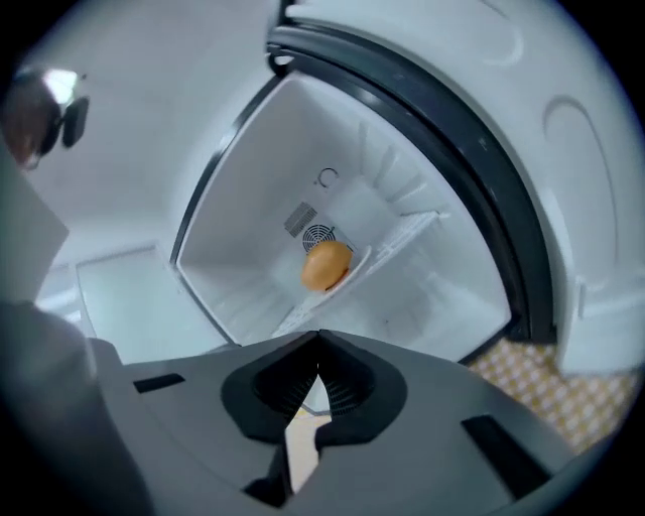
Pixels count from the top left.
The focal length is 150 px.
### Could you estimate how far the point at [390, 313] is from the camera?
Its depth is about 0.350m.

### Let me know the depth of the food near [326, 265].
Roughly 0.227m.

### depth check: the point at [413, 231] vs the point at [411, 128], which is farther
The point at [413, 231] is further away.

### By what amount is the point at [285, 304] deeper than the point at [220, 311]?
Something like 0.147m.

